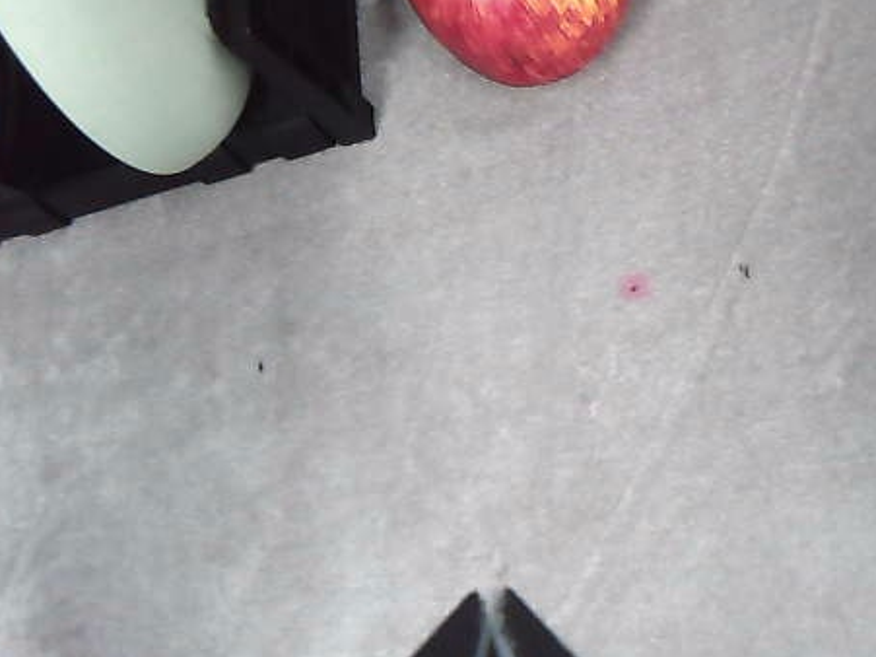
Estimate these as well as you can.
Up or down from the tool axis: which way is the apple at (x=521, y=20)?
To aim directly at the apple at (x=521, y=20), the end effector must shift, in its own frame, up.
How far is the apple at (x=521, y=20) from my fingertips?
The Euclidean distance from the gripper fingertips to the apple at (x=521, y=20) is 21 cm.
